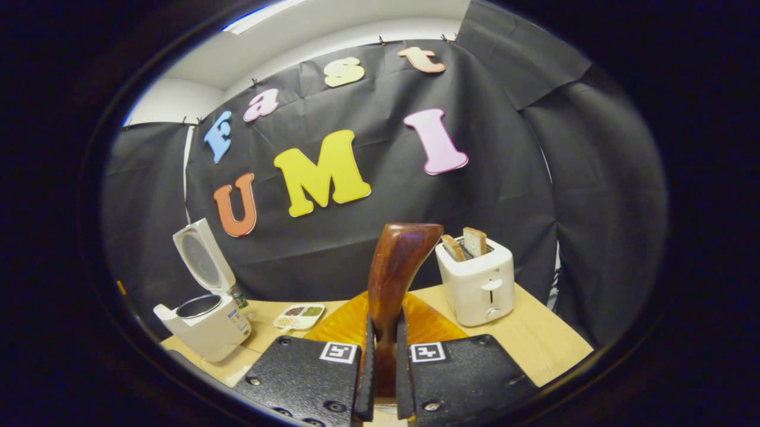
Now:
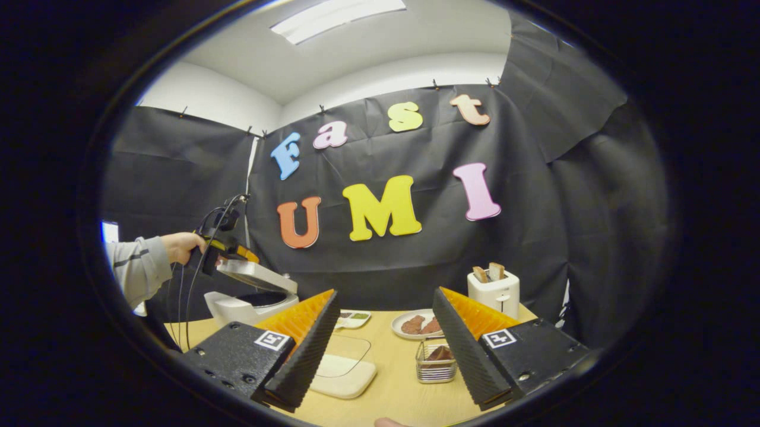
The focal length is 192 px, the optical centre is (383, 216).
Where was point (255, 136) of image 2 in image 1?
[190, 125]
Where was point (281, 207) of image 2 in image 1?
[217, 193]
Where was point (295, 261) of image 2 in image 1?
[240, 251]
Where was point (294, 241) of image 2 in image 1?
[235, 228]
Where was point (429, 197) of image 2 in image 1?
[376, 151]
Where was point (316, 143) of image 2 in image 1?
[246, 116]
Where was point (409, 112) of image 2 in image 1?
[349, 67]
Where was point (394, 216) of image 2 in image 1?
[336, 179]
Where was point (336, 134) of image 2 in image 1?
[267, 102]
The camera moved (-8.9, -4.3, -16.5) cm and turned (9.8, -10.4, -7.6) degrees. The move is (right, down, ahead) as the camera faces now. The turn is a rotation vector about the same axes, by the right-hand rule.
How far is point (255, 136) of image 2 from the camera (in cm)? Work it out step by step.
In image 1: (190, 125)
Lens distortion: too large to triangulate
Depth by eye: about 121.0 cm
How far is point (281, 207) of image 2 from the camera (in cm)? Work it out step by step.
In image 1: (217, 193)
Lens distortion: too large to triangulate
Depth by eye: about 104.7 cm
